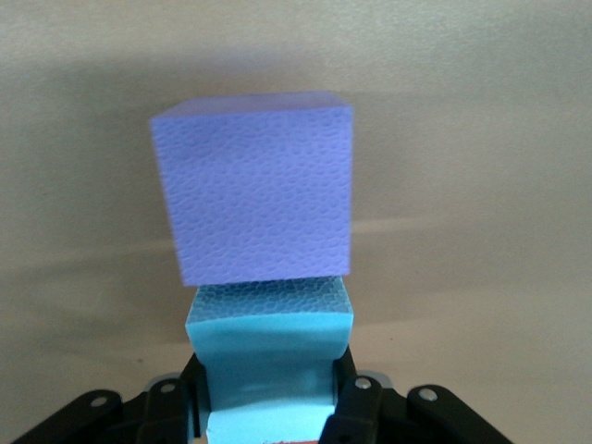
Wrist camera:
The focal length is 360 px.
[request] Need the closer of the purple block at <254, 185> and the surface at <121, 130> to the camera.
[reply] purple block at <254, 185>
[request] Please verify whether the lens is less than 23cm from the blue block at <267, 360>. Reply YES or NO.
[reply] YES
[request] Checking: how far is the surface at <281, 163> from the blue block at <267, 360>, in cm?
[reply] 7.1
